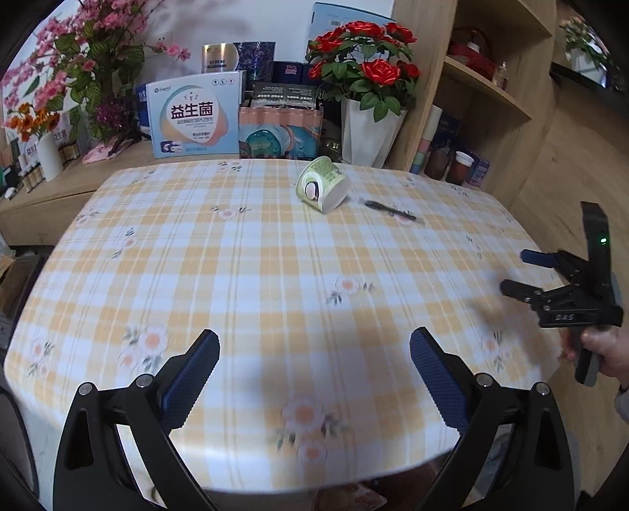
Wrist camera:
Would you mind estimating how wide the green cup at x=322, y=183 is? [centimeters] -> 7.5 cm
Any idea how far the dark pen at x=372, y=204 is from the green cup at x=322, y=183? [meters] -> 0.128 m
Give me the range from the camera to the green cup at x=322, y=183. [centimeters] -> 34.8 cm
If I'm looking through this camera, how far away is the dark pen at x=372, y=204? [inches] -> 17.0 in
